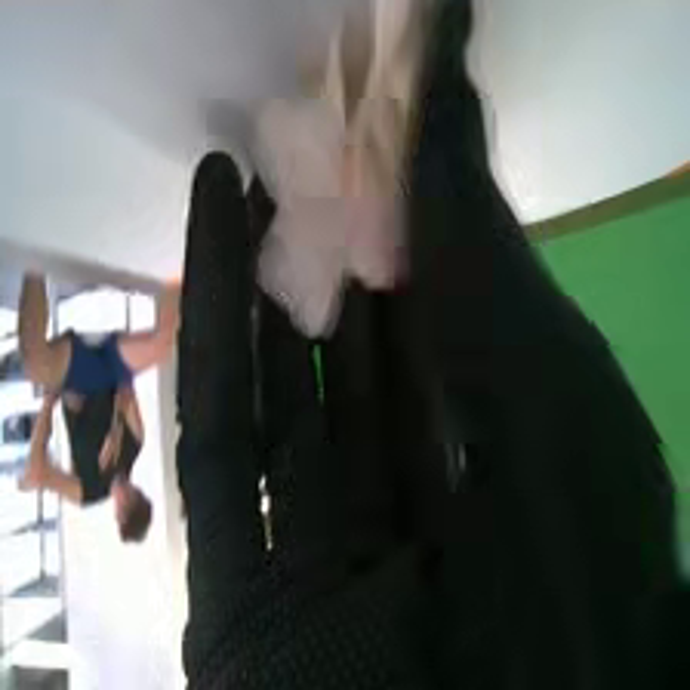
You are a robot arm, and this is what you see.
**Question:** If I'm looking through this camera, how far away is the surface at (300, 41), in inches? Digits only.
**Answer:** 3.2

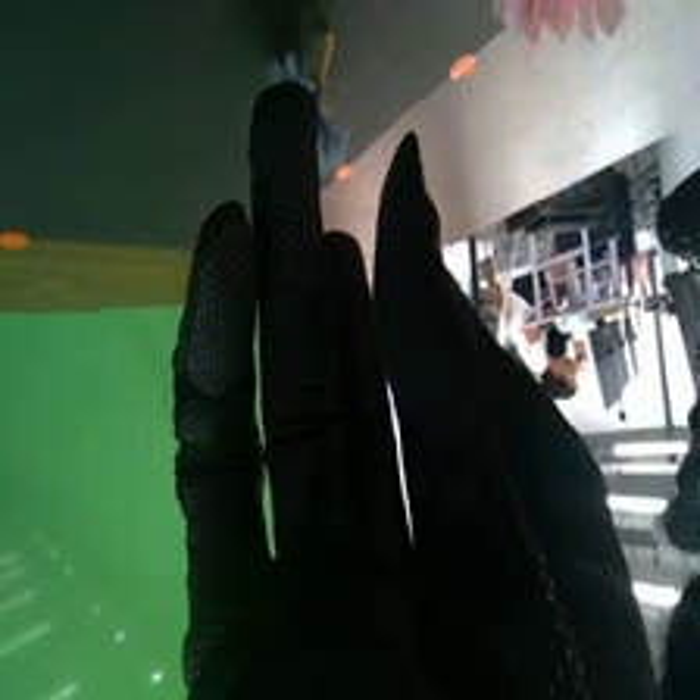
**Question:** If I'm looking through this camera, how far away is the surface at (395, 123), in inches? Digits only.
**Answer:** 7.7

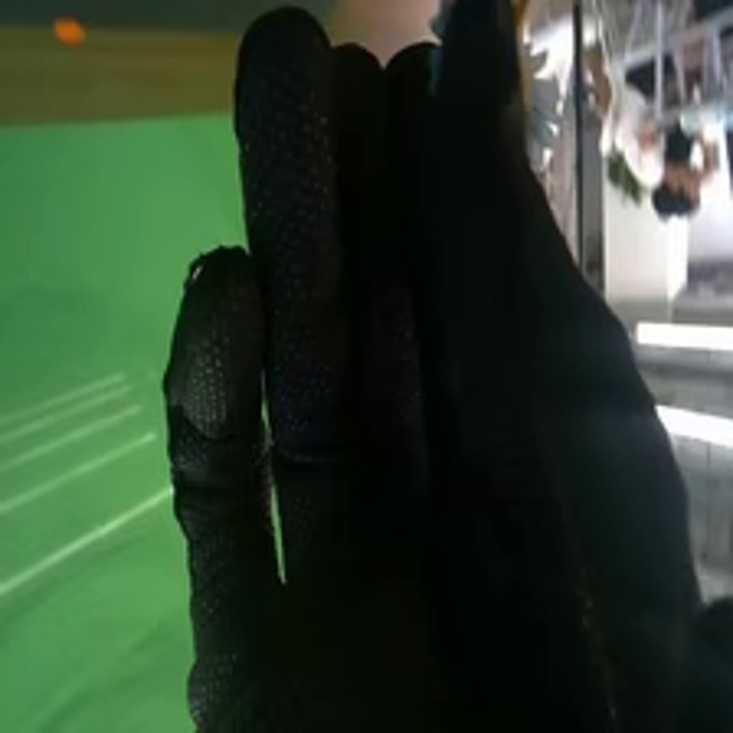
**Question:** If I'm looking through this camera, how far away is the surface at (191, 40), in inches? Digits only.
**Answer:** 9.6

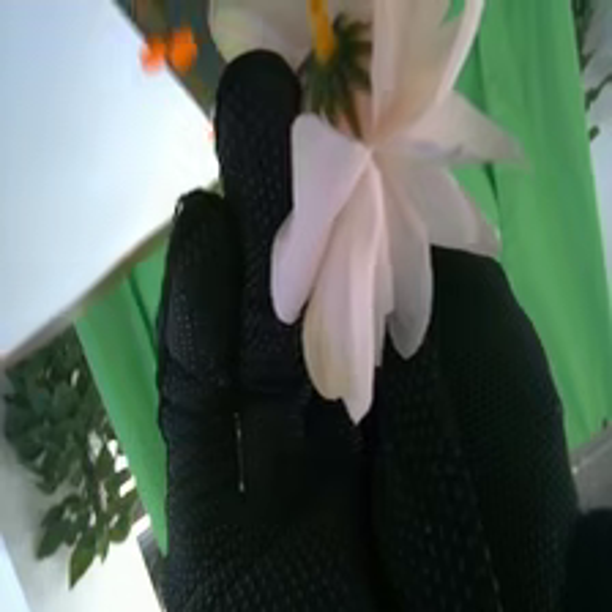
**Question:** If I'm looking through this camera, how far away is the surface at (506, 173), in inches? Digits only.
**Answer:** 45.4

